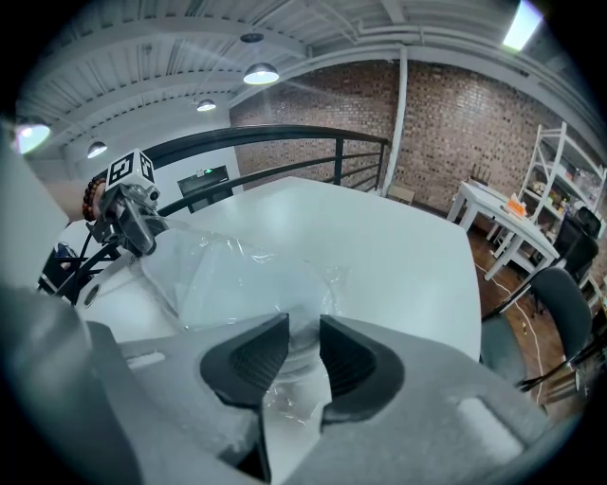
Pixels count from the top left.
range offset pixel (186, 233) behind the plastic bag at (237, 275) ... 0.069 m
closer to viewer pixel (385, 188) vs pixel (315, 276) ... pixel (315, 276)
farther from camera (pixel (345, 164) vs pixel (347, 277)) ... pixel (345, 164)
